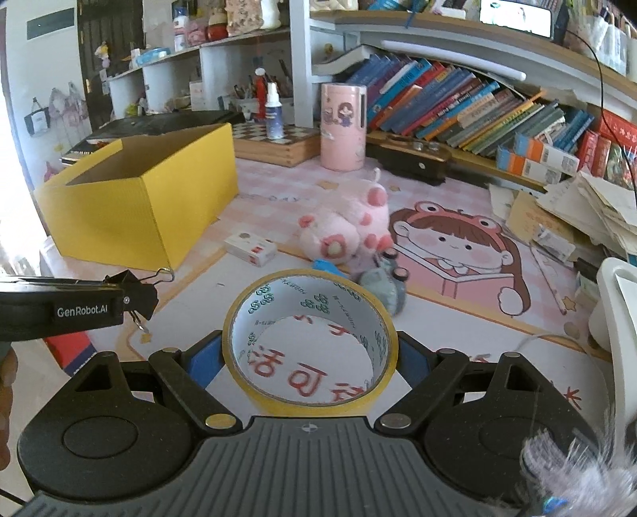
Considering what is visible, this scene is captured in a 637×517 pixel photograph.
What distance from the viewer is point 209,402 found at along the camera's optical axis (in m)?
0.062

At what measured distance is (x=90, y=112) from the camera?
1.782 meters

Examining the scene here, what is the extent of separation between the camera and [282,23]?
0.540m

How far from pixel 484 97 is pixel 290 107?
1.762ft

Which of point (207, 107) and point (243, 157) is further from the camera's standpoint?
point (207, 107)

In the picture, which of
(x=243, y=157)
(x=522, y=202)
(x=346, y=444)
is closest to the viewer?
(x=346, y=444)

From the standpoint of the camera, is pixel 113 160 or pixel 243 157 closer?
pixel 113 160

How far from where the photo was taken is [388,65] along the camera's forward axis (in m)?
0.531

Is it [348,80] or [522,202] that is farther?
[348,80]

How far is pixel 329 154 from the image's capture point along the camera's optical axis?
0.517 m

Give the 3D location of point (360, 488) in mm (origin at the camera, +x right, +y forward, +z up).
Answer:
(9, 38, -37)

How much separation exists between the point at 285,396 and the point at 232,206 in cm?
30.7

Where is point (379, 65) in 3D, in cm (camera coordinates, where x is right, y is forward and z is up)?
(16.0, 54.3, 44.4)

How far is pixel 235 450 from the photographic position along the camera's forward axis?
47 millimetres

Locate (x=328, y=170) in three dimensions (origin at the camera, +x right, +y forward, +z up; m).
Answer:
(0.039, 0.528, 0.172)

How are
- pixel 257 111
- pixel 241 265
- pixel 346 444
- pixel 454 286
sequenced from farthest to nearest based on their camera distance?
pixel 257 111
pixel 241 265
pixel 454 286
pixel 346 444

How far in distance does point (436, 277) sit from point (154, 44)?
1.643m

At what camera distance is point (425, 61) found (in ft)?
1.582

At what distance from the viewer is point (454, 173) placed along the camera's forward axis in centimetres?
52.8

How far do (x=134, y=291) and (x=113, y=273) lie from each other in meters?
0.184

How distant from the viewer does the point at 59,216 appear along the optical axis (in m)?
0.288

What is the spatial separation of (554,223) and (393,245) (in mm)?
320

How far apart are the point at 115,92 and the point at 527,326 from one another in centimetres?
172.7
